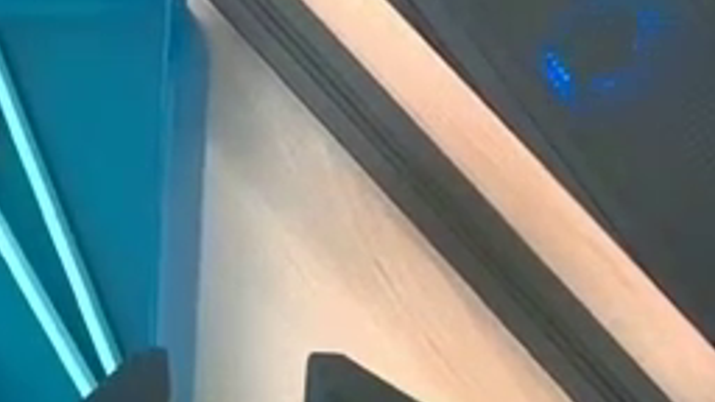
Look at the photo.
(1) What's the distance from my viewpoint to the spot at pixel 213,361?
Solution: Approx. 31.0 centimetres
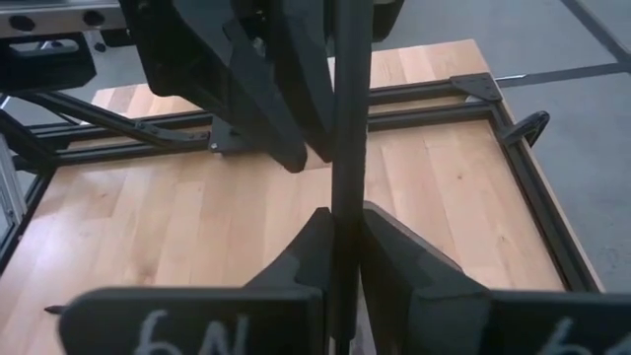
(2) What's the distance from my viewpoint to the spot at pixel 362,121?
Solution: Approx. 9.5 centimetres
